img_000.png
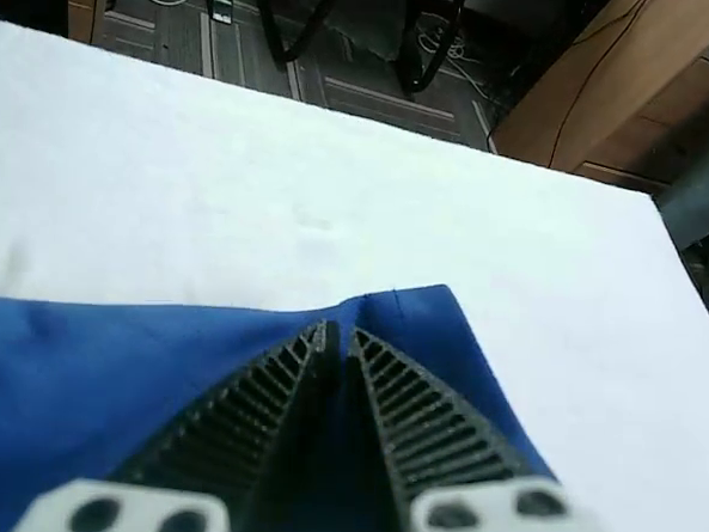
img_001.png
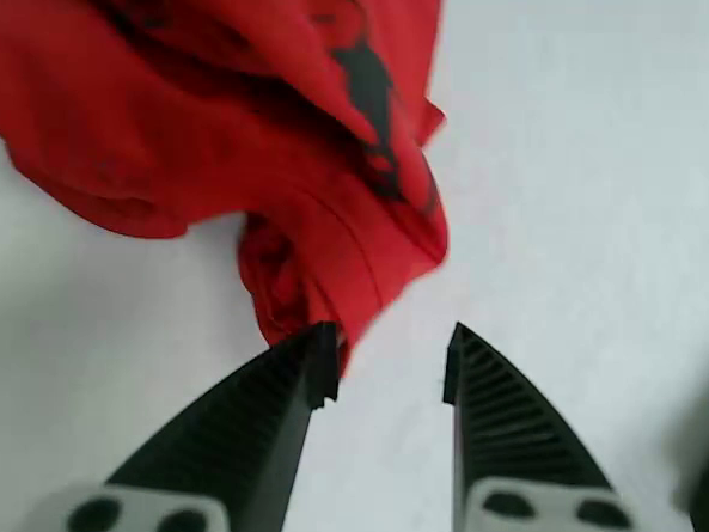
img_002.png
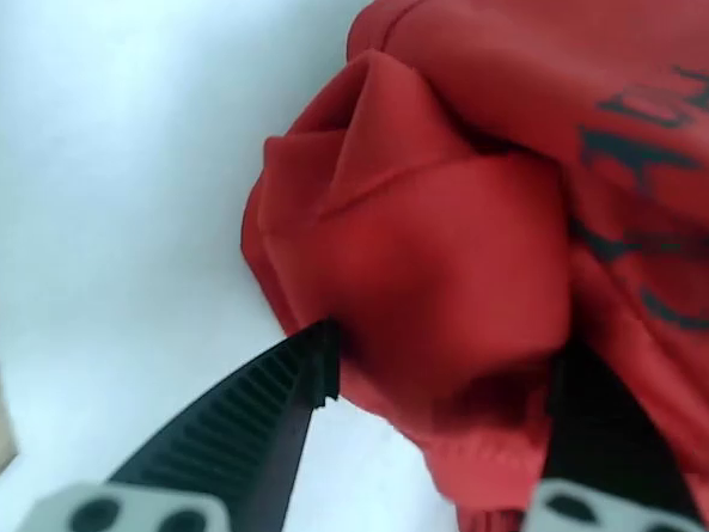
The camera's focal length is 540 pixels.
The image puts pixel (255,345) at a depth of 6.1 inches.
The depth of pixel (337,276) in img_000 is 8.2 inches.
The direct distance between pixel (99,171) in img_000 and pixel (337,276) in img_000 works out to 3.6 inches.
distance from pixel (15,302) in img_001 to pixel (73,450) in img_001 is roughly 2.4 inches
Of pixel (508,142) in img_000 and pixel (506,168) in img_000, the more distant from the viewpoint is pixel (508,142) in img_000.
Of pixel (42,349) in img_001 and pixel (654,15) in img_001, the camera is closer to pixel (42,349) in img_001.
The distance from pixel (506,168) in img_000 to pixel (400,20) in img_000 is 58.5 inches.
